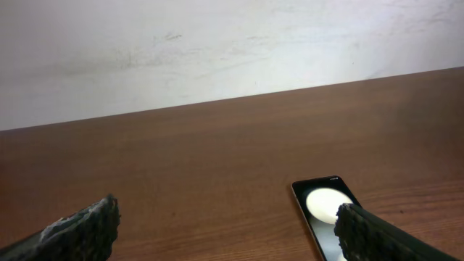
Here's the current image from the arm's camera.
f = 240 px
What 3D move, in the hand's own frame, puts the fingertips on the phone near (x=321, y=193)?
right: 116 millimeters, down: 134 millimeters, forward: 168 millimeters
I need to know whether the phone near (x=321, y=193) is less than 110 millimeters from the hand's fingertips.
no
